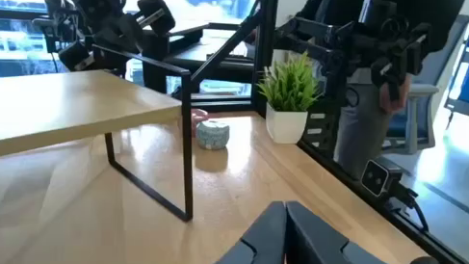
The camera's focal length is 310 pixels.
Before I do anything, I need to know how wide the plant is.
Probably around 96 mm.
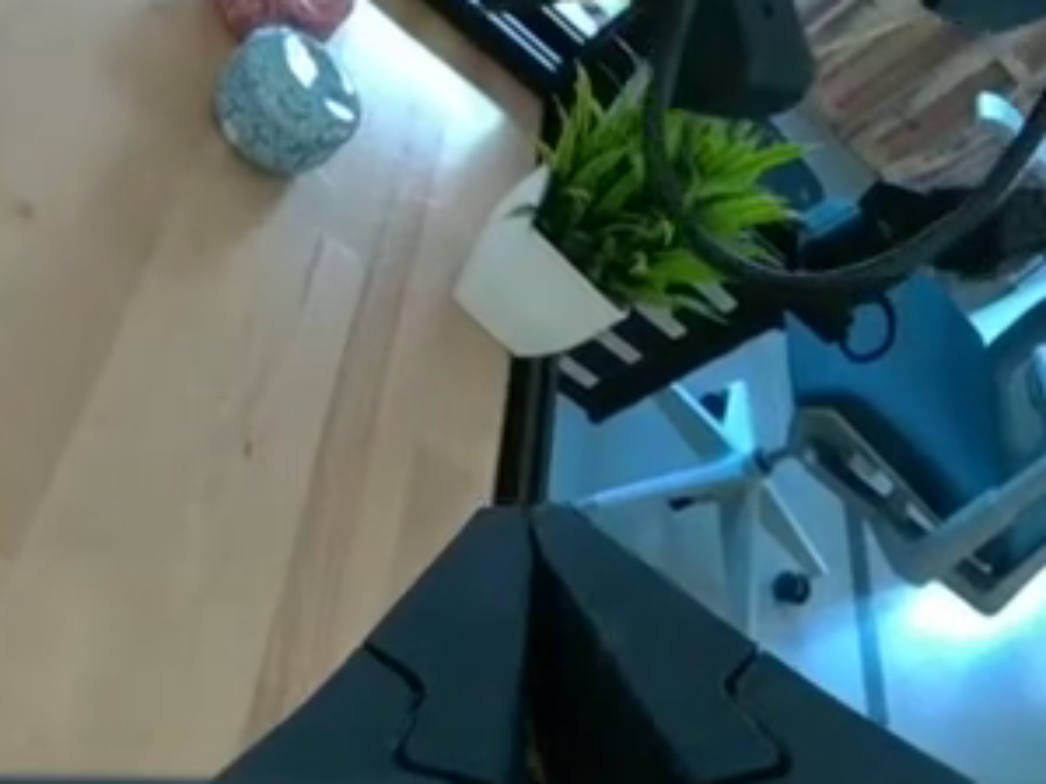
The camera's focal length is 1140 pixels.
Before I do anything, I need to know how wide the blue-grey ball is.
Probably around 61 mm.
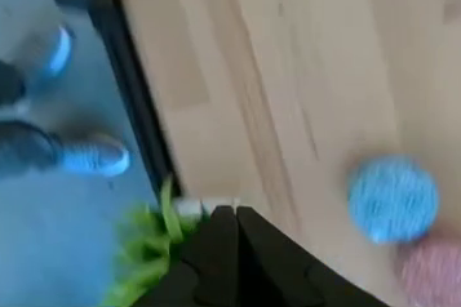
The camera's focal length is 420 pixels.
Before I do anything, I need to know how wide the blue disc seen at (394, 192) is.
Probably around 61 mm.
